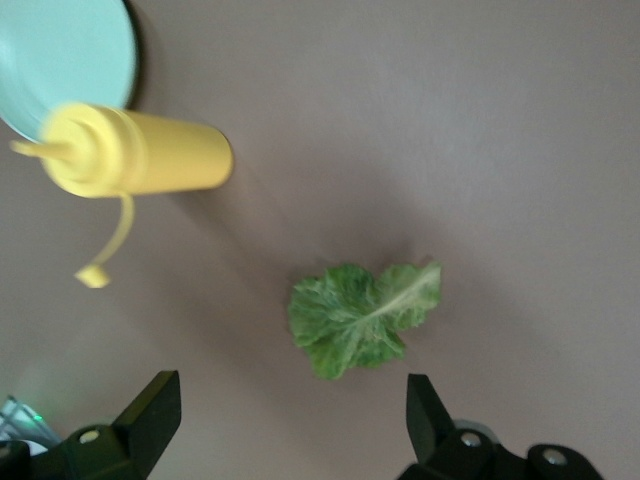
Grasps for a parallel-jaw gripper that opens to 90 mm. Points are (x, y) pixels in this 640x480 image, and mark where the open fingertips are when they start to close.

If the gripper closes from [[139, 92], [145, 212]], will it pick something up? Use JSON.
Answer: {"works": false, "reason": "slips"}

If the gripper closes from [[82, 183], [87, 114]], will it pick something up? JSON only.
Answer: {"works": false, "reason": "slips"}

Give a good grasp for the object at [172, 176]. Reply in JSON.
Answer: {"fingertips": [[90, 87], [97, 211]]}

